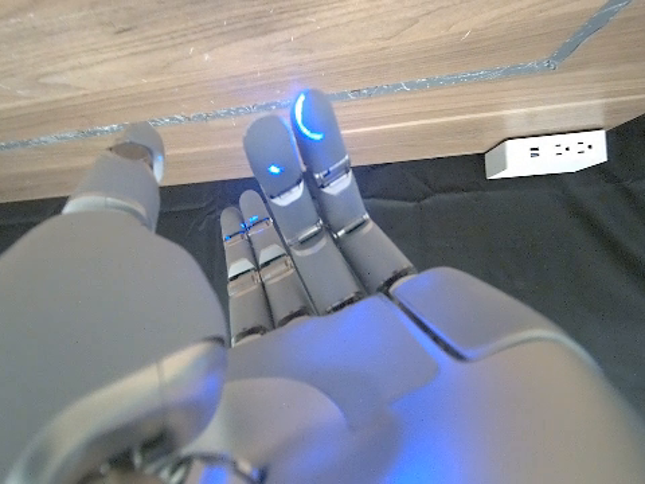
Width-wise, the white power strip at (548, 151) comes in at 6 centimeters.
From where the picture was taken, the white power strip at (548, 151) is about 46 centimeters away.
